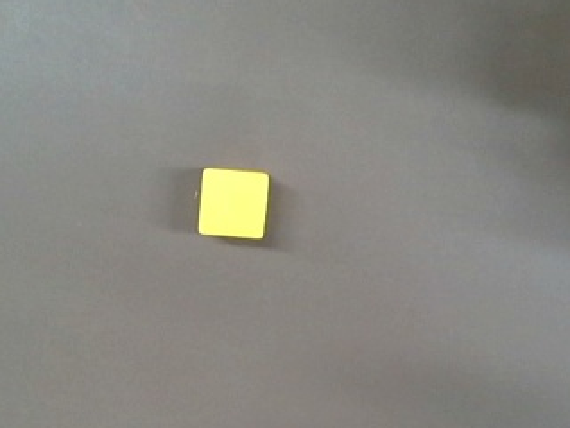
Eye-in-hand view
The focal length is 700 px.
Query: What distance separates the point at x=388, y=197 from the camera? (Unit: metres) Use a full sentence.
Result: From the viewpoint of this photo, the point at x=388, y=197 is 0.582 m away.
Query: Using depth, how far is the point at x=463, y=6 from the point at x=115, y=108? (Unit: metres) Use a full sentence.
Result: The 3D distance between the point at x=463, y=6 and the point at x=115, y=108 comes to 0.287 m.
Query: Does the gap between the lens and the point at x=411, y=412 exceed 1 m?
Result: nope
